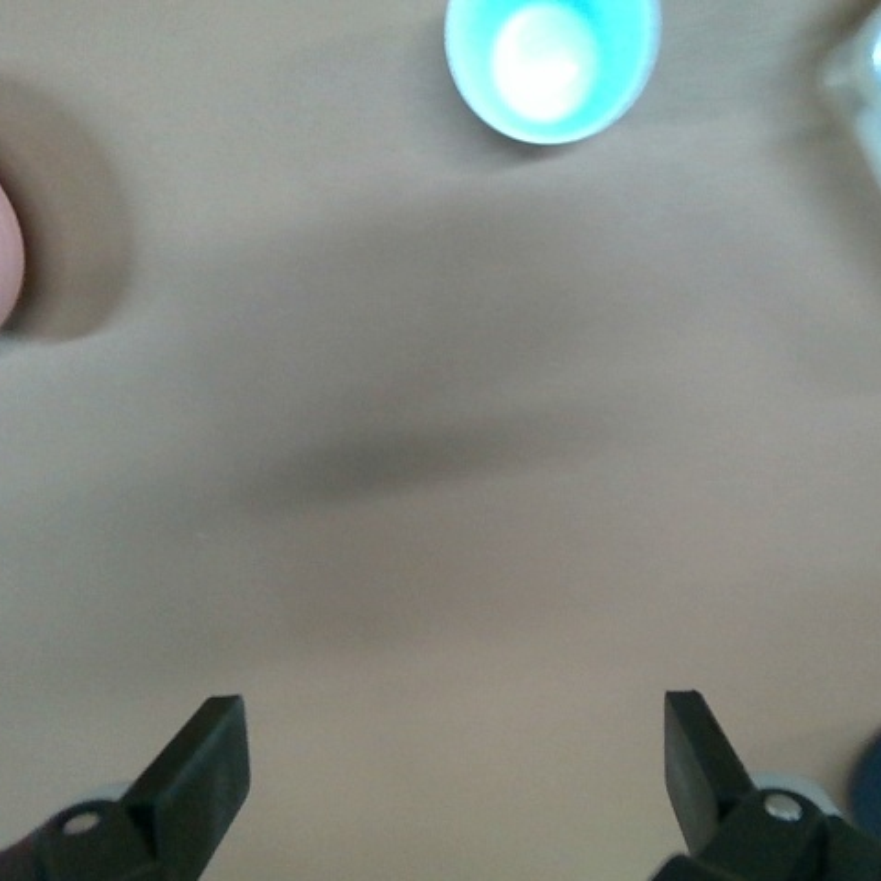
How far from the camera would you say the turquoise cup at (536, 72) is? ~33.8 centimeters
